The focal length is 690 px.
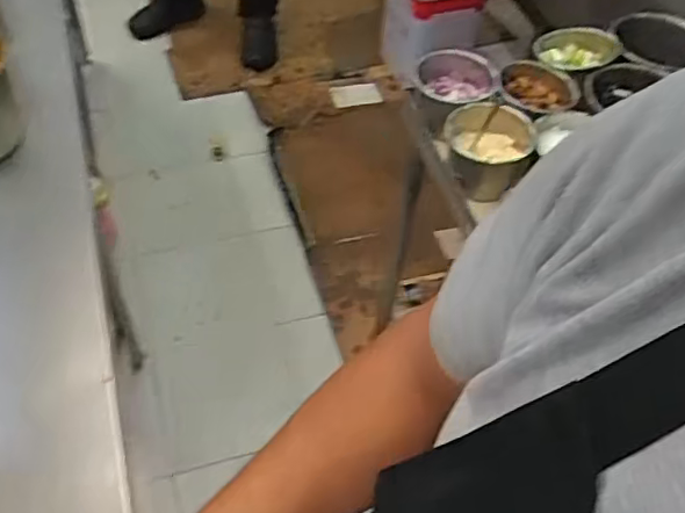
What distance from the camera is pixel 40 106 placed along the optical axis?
34.68 inches

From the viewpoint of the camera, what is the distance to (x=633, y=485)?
234mm

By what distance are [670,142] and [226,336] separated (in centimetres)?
149.1

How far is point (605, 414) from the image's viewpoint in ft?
0.859

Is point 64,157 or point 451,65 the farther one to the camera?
point 451,65

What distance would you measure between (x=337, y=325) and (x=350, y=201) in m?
0.504

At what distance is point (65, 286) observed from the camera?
38.34 inches

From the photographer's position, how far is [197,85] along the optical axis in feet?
7.314

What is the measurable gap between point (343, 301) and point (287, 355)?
7.77 inches

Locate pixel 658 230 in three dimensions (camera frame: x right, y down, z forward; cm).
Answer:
(12.2, -1.0, 26.7)

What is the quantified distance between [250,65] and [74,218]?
1462mm

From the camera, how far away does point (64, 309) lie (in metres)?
0.977

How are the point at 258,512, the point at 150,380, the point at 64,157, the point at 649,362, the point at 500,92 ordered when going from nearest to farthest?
the point at 649,362
the point at 258,512
the point at 64,157
the point at 500,92
the point at 150,380

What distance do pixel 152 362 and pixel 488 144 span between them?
0.977 m

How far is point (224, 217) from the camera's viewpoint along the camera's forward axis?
1906 mm

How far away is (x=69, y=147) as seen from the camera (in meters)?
0.907

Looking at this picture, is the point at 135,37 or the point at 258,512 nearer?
the point at 258,512

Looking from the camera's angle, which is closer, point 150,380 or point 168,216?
point 150,380

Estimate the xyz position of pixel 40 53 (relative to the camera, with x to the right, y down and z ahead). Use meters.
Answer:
(-0.436, -0.292, 0.999)

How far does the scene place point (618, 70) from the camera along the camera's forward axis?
1.077 m

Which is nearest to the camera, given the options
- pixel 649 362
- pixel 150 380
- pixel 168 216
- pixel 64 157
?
pixel 649 362

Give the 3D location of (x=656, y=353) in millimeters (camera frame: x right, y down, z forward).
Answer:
(114, 35, 251)

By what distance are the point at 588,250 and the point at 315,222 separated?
1748 mm
